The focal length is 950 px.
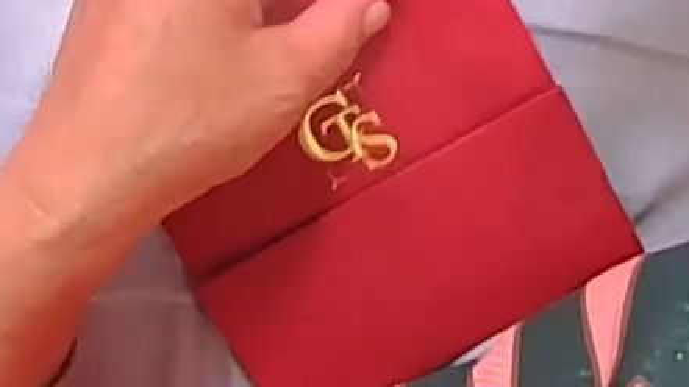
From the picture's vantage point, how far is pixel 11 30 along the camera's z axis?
1.056 feet

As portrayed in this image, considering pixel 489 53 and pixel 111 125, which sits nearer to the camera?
pixel 111 125

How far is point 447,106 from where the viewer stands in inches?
12.31

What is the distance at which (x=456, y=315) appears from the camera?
12.75 inches

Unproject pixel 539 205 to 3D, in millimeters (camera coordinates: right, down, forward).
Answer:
(64, 4, 315)

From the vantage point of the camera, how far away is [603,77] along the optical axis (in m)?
0.328

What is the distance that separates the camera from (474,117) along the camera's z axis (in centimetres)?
31.3

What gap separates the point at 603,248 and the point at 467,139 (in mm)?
57

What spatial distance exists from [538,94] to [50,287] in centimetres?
16.4

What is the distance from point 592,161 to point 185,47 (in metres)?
0.144

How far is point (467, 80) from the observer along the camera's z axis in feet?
1.020

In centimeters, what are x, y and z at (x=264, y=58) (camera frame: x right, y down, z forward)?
(-2.2, -3.7, 25.9)

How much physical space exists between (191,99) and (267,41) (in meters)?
0.029

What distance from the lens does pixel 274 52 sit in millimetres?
260

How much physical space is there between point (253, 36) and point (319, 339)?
0.386ft

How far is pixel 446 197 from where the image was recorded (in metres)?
0.318

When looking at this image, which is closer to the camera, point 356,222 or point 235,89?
point 235,89

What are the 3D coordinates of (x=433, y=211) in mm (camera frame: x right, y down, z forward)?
(29, 6, 318)

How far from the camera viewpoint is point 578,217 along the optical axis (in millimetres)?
316

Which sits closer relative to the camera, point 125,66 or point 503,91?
point 125,66

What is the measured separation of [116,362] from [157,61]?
12.7cm
